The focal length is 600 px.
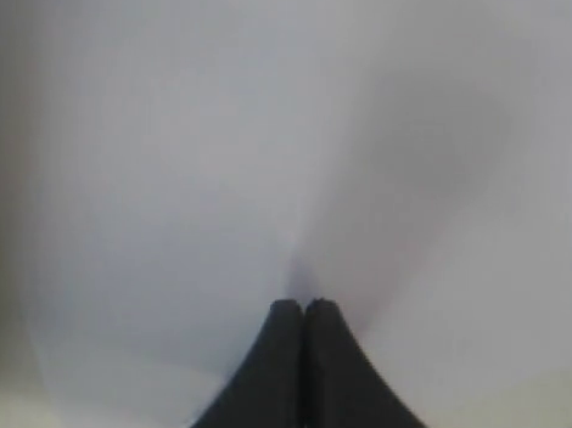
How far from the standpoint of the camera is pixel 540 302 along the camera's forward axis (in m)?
0.13

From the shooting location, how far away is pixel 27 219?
11.6 cm

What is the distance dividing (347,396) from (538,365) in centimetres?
7.0

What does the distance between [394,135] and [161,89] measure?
4.9 cm

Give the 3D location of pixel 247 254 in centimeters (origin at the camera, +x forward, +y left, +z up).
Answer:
(12.3, 0.8, -0.8)

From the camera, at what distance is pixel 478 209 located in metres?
0.13

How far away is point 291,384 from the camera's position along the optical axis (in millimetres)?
87

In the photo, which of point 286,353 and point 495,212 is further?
point 495,212

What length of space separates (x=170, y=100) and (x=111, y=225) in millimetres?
27

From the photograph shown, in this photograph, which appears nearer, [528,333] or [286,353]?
[286,353]

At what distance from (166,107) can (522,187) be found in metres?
0.08

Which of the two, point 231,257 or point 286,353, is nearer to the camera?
point 286,353

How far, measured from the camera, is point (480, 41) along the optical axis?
4.90 inches

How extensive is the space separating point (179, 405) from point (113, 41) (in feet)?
0.24

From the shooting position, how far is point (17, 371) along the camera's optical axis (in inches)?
4.70

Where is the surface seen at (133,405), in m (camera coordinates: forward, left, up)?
(0.123, 0.031, -0.038)

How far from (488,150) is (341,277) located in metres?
0.04

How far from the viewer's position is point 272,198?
0.12 meters

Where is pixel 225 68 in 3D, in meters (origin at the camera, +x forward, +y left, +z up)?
(0.119, 0.012, 0.029)

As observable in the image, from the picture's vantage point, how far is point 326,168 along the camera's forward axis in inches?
4.85

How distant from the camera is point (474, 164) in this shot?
12.7 centimetres
